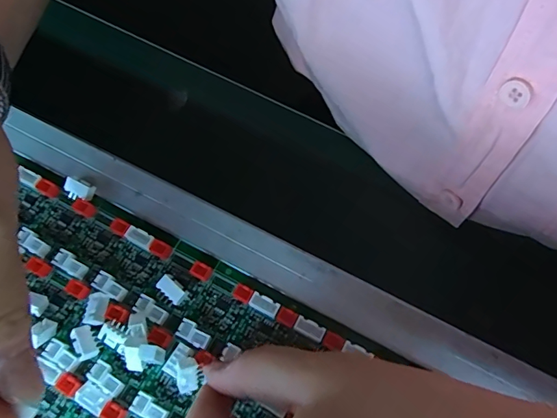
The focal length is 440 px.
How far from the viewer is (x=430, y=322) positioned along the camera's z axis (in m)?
0.196

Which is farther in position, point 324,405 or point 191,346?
point 191,346

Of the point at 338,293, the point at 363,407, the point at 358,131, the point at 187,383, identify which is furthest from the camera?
the point at 358,131

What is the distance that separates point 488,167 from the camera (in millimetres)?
212

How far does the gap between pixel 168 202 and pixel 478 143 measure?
150 millimetres

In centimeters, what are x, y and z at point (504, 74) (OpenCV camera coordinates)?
(9.3, -5.5, 18.2)

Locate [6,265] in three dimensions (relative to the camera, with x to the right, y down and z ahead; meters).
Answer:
(-0.085, 0.018, 0.139)

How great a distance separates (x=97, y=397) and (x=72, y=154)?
120 mm

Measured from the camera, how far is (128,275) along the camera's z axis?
0.205 m

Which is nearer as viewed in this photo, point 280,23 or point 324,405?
point 324,405

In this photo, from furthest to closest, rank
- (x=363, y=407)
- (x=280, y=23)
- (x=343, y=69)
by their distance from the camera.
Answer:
1. (x=280, y=23)
2. (x=343, y=69)
3. (x=363, y=407)

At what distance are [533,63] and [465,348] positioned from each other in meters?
0.120

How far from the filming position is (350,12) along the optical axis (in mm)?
206

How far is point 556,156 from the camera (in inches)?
7.37

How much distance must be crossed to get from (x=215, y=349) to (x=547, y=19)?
18.3 cm

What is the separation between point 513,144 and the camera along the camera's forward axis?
197 millimetres

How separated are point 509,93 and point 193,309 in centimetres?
16.4

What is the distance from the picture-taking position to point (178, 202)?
0.713 feet

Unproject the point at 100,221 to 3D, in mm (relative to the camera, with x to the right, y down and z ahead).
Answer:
(-87, 6, 215)

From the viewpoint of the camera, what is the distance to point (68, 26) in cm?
24.7

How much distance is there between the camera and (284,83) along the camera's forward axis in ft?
2.372

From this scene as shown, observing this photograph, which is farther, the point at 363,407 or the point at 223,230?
the point at 223,230

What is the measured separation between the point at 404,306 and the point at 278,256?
6.1 centimetres
